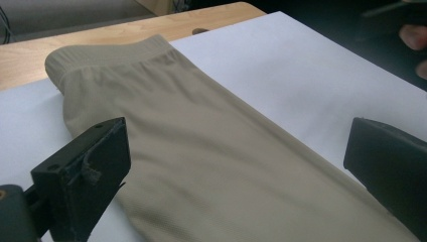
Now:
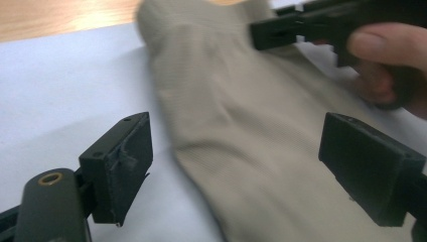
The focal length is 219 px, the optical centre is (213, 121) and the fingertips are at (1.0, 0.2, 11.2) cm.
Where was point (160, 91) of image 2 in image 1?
[67, 121]
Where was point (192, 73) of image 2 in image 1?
[96, 103]
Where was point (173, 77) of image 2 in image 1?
[76, 109]
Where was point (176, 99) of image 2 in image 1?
[79, 125]
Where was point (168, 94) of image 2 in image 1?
[72, 122]
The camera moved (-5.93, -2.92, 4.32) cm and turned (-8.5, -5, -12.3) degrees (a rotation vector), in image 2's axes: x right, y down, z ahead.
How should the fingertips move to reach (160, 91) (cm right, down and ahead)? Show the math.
Same point in image 1: (67, 121)
Lens distortion: small
Without the rotation = (67, 121) rotated by (8.5, 5, 12.3) degrees = (97, 61)
Parallax in x = 97 - 160 = -63 px
Pixels from centre = 97 - 213 = -116 px
Depth = (focal length · move right - pixels from centre · move ahead) / parallax = (219 · (-5.93) - (-116) · 4.32) / (-63) = (-1298.67 - (-501.12)) / (-63) = -797.55 / (-63) = 12.7 cm
Right of the camera = (x - centre x) · depth / focal length = (160 - 213) · 12.7 / 219 = -3.1 cm
Down from the camera = (y - centre y) · depth / focal length = (91 - 121) · 12.7 / 219 = -1.7 cm
Offset = (right, down, depth) - fingertips = (-3.1, -1.7, 12.7) - (1.0, 0.2, 11.2) = (-4.1, -1.9, 1.5) cm
Between the fingers? no
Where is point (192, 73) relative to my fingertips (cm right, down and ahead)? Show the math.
Same point in image 1: (96, 103)
Lens distortion: small
Without the rotation = (96, 103) rotated by (8.5, 5, 12.3) degrees = (126, 49)
Parallax in x = 126 - 192 = -66 px
Pixels from centre = 126 - 213 = -87 px
Depth = (focal length · move right - pixels from centre · move ahead) / parallax = (219 · (-5.93) - (-87) · 4.32) / (-66) = (-1298.67 - (-375.84)) / (-66) = -922.83 / (-66) = 14.0 cm
Right of the camera = (x - centre x) · depth / focal length = (192 - 213) · 14.0 / 219 = -1.3 cm
Down from the camera = (y - centre y) · depth / focal length = (73 - 121) · 14.0 / 219 = -3.1 cm
Offset = (right, down, depth) - fingertips = (-1.3, -3.1, 14.0) - (1.0, 0.2, 11.2) = (-2.3, -3.3, 2.8) cm
Between the fingers? no
